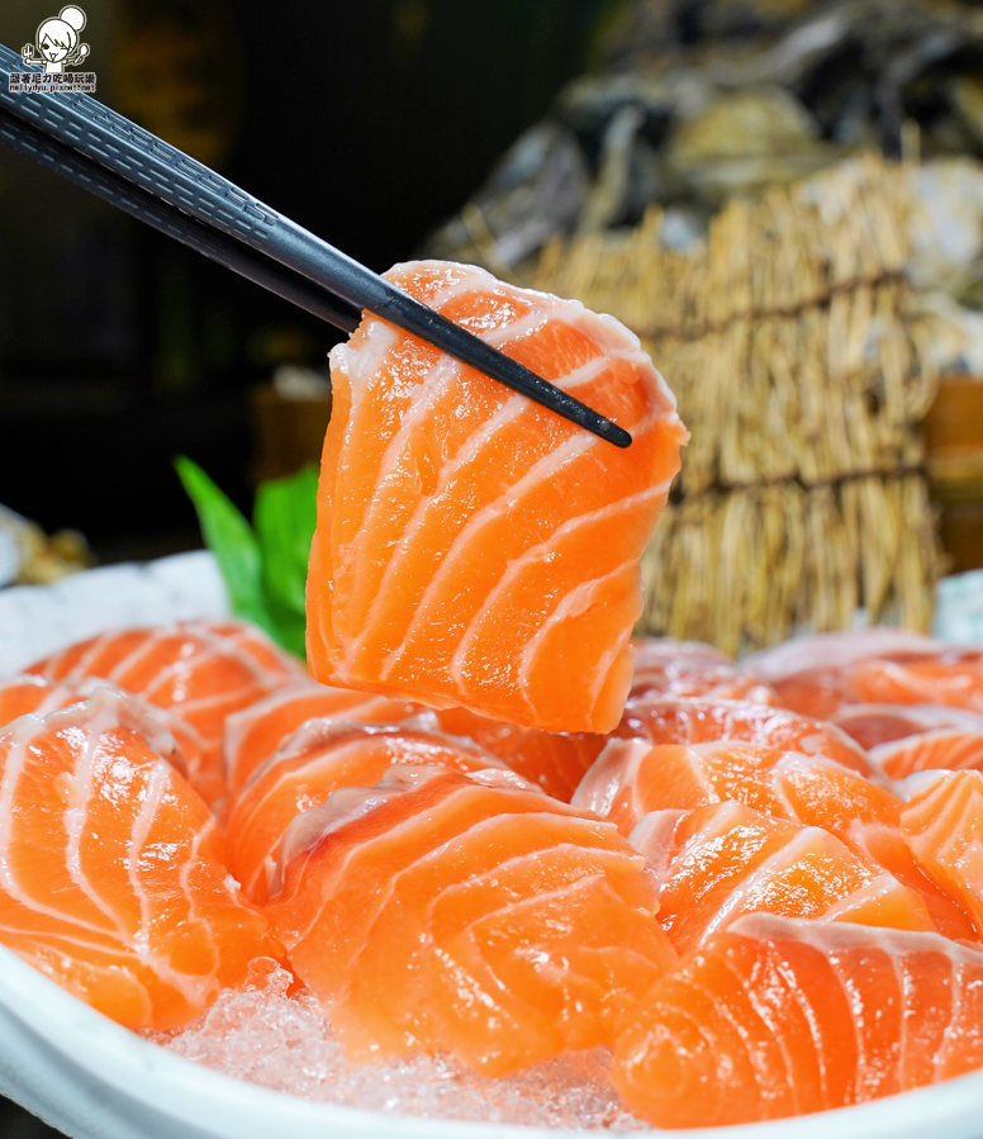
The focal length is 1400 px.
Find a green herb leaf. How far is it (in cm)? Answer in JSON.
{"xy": [286, 547], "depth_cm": 31.8}
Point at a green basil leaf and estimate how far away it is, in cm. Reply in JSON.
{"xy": [228, 544], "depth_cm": 32.4}
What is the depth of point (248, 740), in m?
0.240
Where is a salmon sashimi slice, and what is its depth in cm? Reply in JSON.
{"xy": [487, 509], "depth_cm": 20.3}
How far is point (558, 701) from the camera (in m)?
0.205
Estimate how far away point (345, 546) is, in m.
0.202
